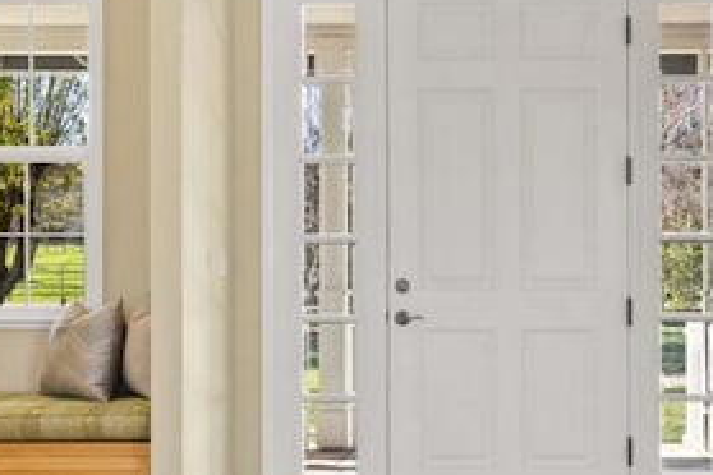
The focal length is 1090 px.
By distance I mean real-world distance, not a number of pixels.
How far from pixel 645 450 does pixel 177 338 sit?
2.01m

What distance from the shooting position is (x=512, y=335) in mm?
4629

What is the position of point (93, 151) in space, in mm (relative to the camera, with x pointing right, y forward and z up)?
(-1133, 4875, 370)

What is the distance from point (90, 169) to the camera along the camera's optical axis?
4874 millimetres

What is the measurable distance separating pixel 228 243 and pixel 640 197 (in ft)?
5.79

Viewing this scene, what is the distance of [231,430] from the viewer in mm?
4732

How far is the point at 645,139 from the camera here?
15.0ft

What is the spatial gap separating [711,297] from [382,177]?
59.3 inches

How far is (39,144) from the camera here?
4.99 metres

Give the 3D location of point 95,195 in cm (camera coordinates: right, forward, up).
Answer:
(-112, 487, 18)

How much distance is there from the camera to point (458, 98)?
15.3 feet

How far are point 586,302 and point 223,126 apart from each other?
5.60 feet

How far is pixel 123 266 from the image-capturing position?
4843 mm

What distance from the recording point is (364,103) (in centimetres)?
470

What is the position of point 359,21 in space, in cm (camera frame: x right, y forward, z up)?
(2, 472, 93)

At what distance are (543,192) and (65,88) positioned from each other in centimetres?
216

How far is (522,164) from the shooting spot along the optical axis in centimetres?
462

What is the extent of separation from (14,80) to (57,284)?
926 mm
